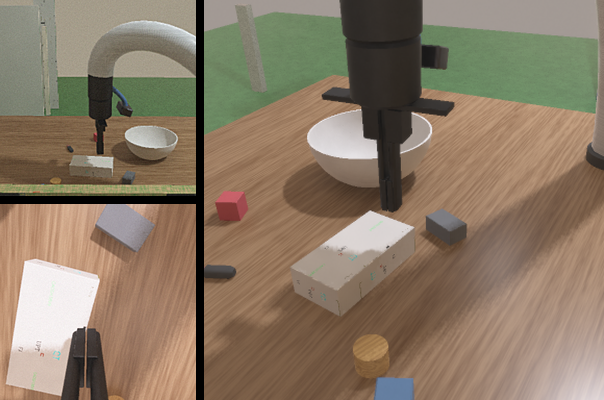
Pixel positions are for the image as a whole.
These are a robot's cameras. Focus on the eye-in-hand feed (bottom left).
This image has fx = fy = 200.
Query: nearer the camera? the block located at 124,224 or pixel 113,377
Use a full sentence.
Result: Looking at the block located at 124,224 and pixel 113,377, the camera sits closer to the block located at 124,224.
Query: Need the farther of pixel 194,388 and pixel 37,343 from the camera. Use a full sentence.
Result: From the camera's viewpoint, the farther of pixel 194,388 and pixel 37,343 is pixel 194,388.
Query: What is the depth value of the box located at 48,324? Use a full sentence.
Result: The distance from the camera to the box located at 48,324 is 192 mm.
Query: Say which is more distant from the camera: pixel 5,308 or pixel 49,328. Use a full sentence.
Result: Of pixel 5,308 and pixel 49,328, the more remote from the camera is pixel 5,308.
Query: Tell me how far into the scene pixel 87,316 sits, measured from the camera. Tell me briefly.
Result: Looking through the camera, pixel 87,316 is about 191 mm away.
Query: From this vantage point, how far off is pixel 141,399? Tell me briefly.
Result: The camera is separated from pixel 141,399 by 265 mm.
Query: If I drew a straight line from the box located at 48,324 to the block located at 124,224, how long would it be? Use a full sentence.
Result: The box located at 48,324 and the block located at 124,224 are 118 mm apart.
